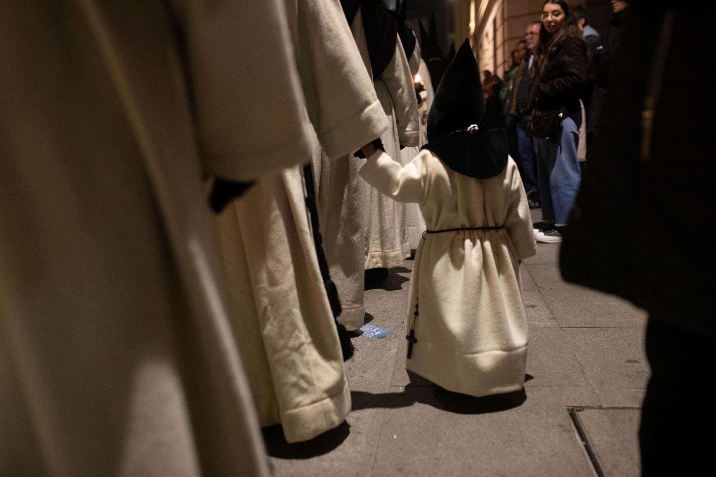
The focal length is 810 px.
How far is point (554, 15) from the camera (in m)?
4.63
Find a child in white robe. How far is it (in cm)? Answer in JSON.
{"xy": [462, 244], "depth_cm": 256.9}
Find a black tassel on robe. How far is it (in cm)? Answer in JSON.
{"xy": [323, 264], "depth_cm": 230.3}
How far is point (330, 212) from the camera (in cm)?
314.9
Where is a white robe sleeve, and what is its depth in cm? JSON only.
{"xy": [403, 97], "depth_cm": 389.5}
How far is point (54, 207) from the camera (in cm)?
146.3
